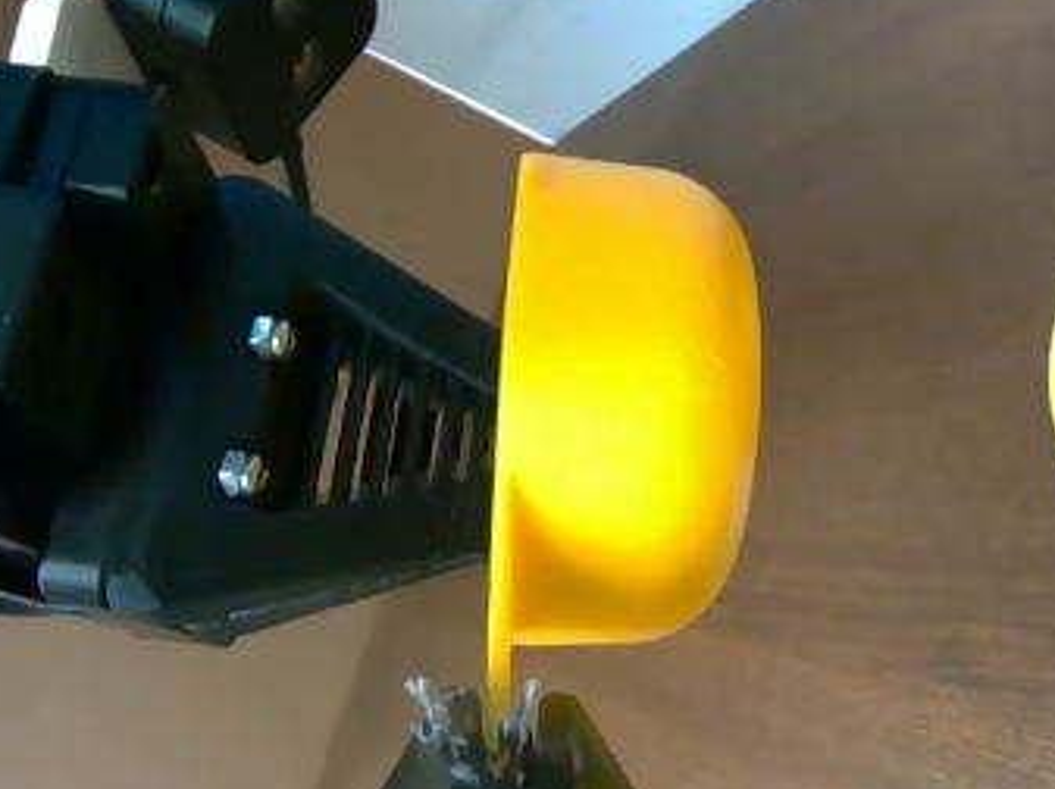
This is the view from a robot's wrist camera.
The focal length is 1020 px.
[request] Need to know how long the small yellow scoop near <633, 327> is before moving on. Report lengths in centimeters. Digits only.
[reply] 5.0
